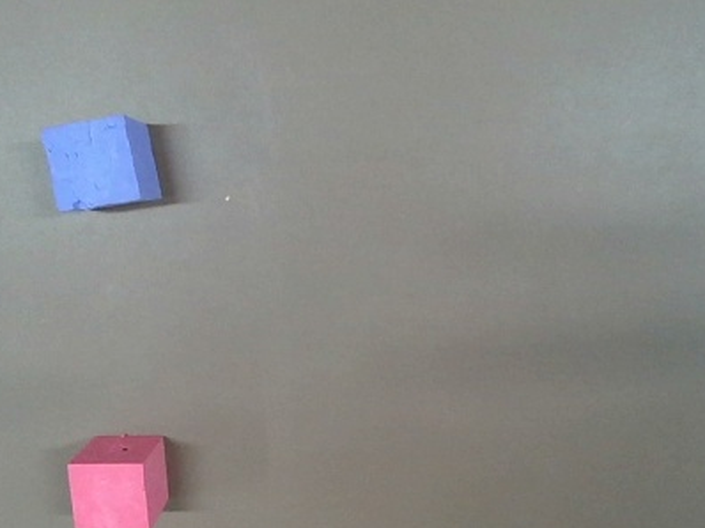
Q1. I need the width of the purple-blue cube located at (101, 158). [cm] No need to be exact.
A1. I'd put it at 7 cm.

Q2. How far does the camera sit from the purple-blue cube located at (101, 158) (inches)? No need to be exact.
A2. Approximately 19 in.

